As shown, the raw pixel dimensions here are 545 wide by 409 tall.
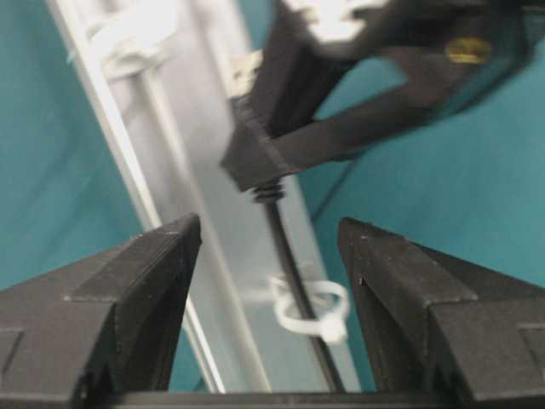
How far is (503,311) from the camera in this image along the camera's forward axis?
0.290 feet

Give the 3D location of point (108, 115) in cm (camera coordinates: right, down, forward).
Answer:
(-5.7, -3.4, 19.7)

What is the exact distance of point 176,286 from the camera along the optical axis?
5.29 inches

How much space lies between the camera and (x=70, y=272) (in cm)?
11.1

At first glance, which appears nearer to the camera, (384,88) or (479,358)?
(479,358)

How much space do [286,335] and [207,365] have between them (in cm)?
3.4

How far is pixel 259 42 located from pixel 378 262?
148 millimetres

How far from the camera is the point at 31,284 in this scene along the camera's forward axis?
0.332 ft

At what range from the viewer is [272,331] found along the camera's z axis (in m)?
0.225

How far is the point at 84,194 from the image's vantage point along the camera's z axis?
0.214 meters

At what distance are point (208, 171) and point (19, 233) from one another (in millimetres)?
74

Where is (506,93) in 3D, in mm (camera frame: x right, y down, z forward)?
(131, -66, 305)

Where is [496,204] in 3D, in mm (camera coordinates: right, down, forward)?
(127, -4, 310)

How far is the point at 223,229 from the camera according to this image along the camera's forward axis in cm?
21.1

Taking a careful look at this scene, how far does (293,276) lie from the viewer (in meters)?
0.204

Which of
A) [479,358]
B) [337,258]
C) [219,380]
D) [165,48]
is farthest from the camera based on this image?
[337,258]

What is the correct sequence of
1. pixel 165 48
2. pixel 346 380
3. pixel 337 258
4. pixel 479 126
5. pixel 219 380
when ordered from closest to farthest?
1. pixel 165 48
2. pixel 219 380
3. pixel 346 380
4. pixel 337 258
5. pixel 479 126

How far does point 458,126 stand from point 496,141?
0.030m

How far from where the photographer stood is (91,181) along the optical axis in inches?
8.45

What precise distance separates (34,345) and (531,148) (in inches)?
12.08

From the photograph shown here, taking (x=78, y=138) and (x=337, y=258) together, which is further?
(x=337, y=258)

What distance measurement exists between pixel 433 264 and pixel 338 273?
160 millimetres

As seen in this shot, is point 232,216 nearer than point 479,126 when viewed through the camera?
Yes
